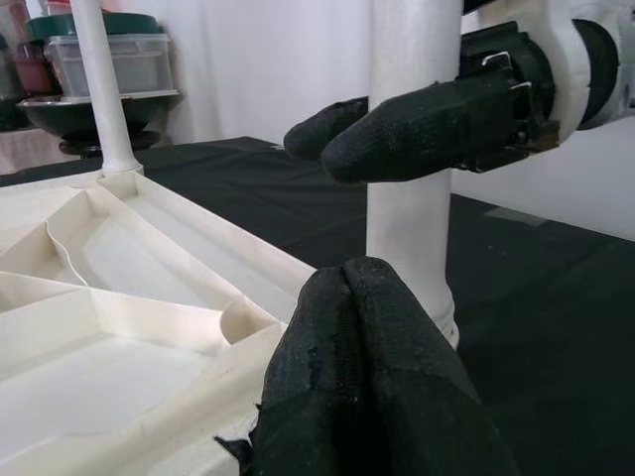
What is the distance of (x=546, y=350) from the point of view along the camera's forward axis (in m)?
0.234

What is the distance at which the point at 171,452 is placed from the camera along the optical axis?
0.501 ft

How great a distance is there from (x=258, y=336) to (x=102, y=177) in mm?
401

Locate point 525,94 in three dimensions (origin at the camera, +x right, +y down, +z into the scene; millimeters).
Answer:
(69, -49, 135)

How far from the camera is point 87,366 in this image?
21.4 cm

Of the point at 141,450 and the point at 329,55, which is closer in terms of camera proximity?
the point at 141,450

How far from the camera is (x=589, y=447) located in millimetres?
177

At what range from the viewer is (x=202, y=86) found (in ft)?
3.045

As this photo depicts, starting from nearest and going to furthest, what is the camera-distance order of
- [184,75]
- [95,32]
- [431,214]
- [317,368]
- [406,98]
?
[317,368], [406,98], [431,214], [95,32], [184,75]

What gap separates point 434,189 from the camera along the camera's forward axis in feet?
0.534

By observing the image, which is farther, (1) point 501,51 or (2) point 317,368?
(1) point 501,51

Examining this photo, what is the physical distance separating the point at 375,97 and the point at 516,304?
19.7cm

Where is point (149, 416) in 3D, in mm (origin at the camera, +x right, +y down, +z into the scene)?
(-67, 69, 155)

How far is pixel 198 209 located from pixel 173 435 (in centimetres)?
21.8

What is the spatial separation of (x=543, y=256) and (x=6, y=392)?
38.4 cm

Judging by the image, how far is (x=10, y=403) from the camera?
19.3 centimetres

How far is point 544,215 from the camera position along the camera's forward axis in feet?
1.442

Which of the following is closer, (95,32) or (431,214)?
(431,214)

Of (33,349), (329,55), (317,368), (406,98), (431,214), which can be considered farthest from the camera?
(329,55)

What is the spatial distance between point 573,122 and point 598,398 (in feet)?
0.464

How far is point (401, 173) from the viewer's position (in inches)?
5.14

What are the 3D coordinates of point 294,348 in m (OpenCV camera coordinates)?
(-0.005, 0.018, 0.066)

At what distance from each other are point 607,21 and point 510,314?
6.98 inches
